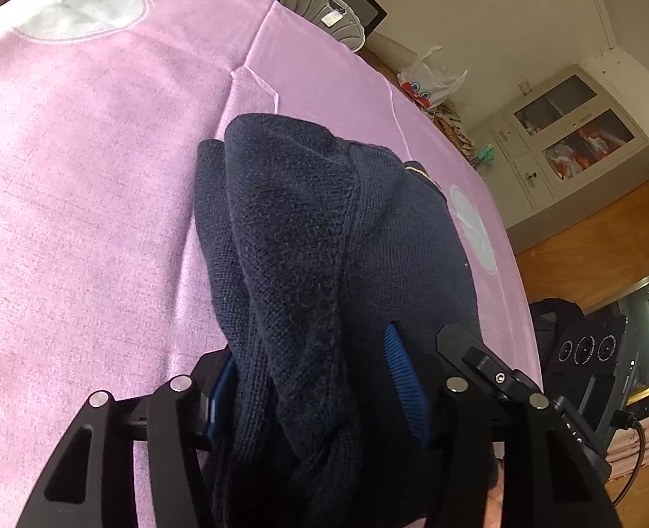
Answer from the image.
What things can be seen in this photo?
A dark knitted garment, a pink cloth, black gripper jaws with blue pads, a white cabinet with glass panes, a plastic bag and some black equipment are in view.
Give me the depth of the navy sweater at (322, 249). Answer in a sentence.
That's 10.9 centimetres.
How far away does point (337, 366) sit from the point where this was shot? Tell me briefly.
Maybe 8.9 centimetres.
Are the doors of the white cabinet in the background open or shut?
The cabinet doors are shut.
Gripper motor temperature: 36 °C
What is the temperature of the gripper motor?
36 °C
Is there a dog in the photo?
No, there isn't.
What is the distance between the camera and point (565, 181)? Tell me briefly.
117.0 centimetres.
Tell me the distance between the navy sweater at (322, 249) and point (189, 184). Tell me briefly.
Estimated: 8.0 centimetres.
